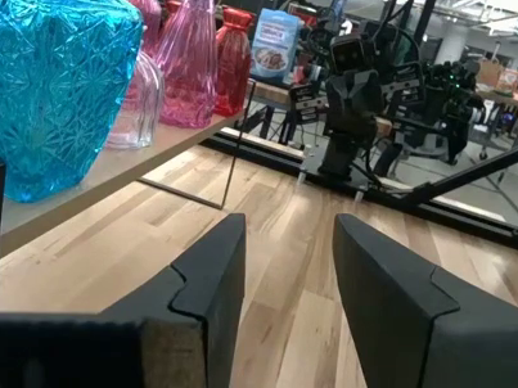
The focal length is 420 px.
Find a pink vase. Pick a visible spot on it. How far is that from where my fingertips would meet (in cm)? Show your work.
Where the fingertips would meet: pixel (295, 233), depth ≈ 11.0 cm
Pink vase: pixel (187, 49), depth ≈ 36.6 cm
Forward = object depth - fingertip depth = 36.6 - 11.0 = 25.6 cm
Right of the fingertips ≈ -7.2 cm
Down from the fingertips ≈ -11.7 cm
Straight-line distance = sqrt(forward^2 + right^2 + down^2) = sqrt(25.6^2 + (-7.2)^2 + (-11.7)^2) = 29.1 cm
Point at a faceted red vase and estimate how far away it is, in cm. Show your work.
Position in the image: (233, 40)
Edges: (228, 116), (236, 10)
Apparent span = sqrt((236 - 228)^2 + (116 - 10)^2) = 106 px
Actual span ≈ 11.1 cm
Depth = focal length * actual span / apparent span = 420 * 11.1 / 106 = 44.0 cm
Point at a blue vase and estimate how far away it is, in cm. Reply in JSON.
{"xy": [32, 34], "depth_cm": 15.2}
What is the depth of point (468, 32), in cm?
332.6
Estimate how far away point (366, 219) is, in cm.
67.0
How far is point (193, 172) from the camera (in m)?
0.668
